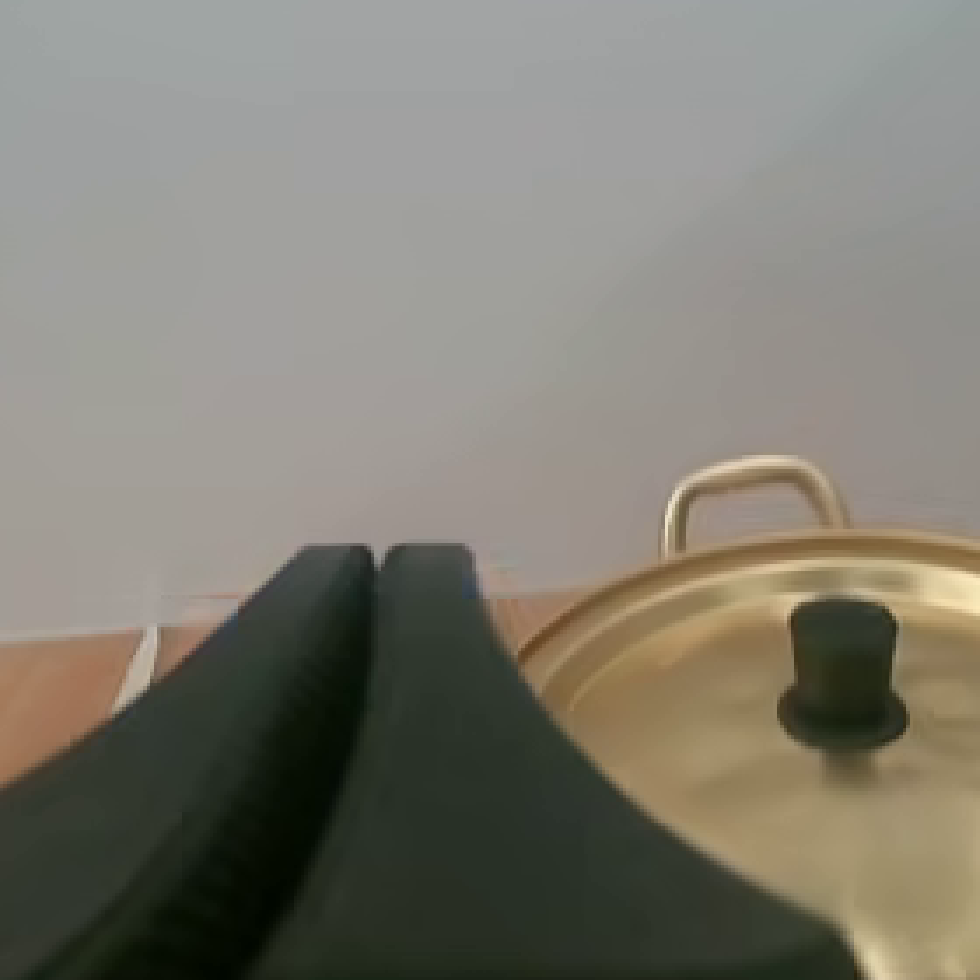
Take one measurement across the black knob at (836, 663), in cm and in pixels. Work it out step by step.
Actual span ≈ 3.2 cm
Edges: (829, 596), (847, 749)
Apparent span = √((847 − 829)² + (749 − 596)²) = 154 px
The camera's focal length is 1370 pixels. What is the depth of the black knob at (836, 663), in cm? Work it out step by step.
Depth = focal length × actual span / apparent span = 1370 × 3.2 / 154 = 28.5 cm
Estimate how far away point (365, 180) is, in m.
0.47
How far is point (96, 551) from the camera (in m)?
0.52
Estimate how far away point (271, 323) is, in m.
0.49
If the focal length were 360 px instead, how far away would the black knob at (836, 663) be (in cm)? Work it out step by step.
Depth = focal length × actual span / apparent span = 360 × 3.2 / 154 = 7.5 cm
